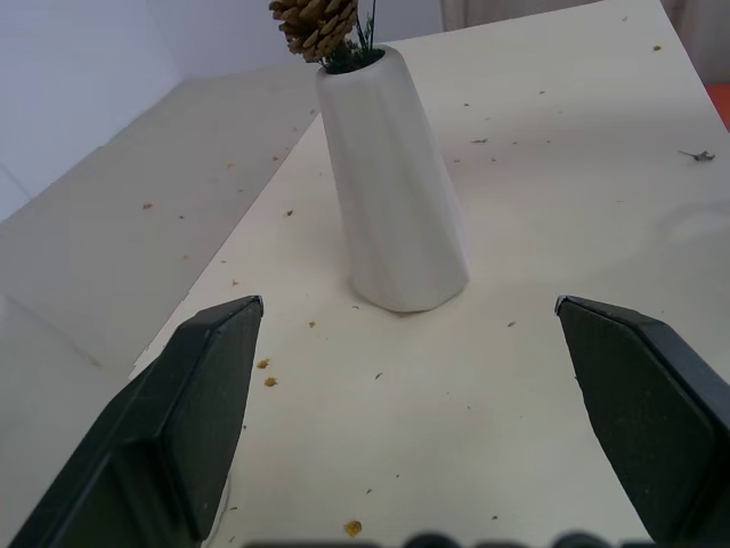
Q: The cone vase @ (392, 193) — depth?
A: 22.4 centimetres.
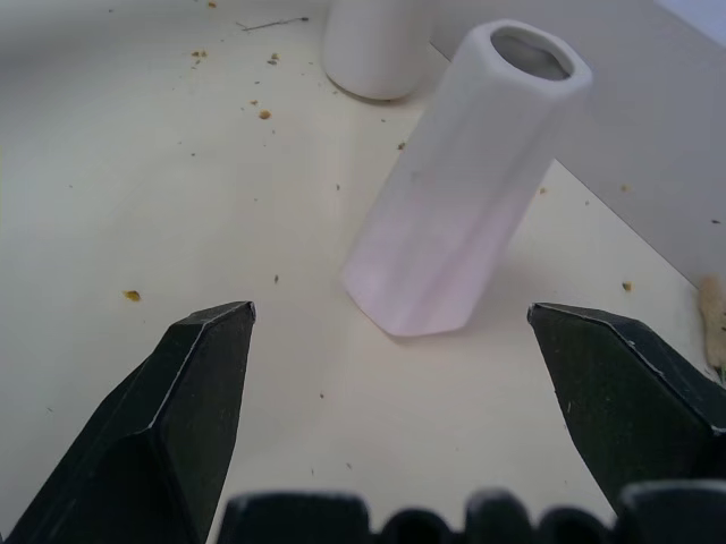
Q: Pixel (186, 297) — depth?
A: 23.2 centimetres.
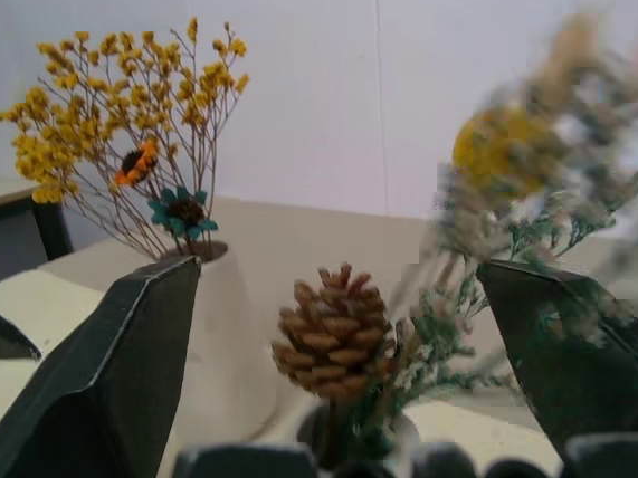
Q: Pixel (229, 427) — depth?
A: 31.7 centimetres.
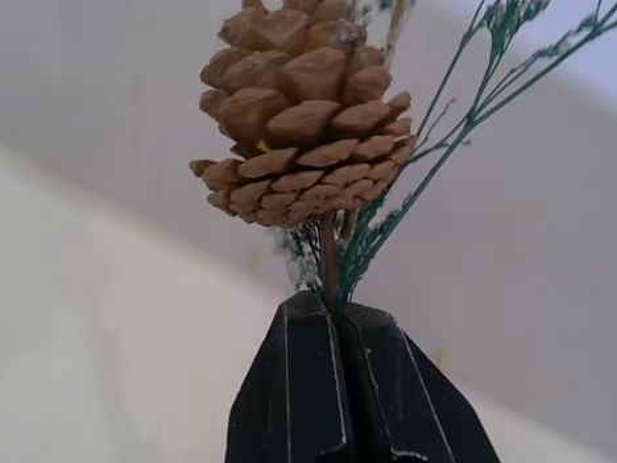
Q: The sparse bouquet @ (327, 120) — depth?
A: 8.4 centimetres.
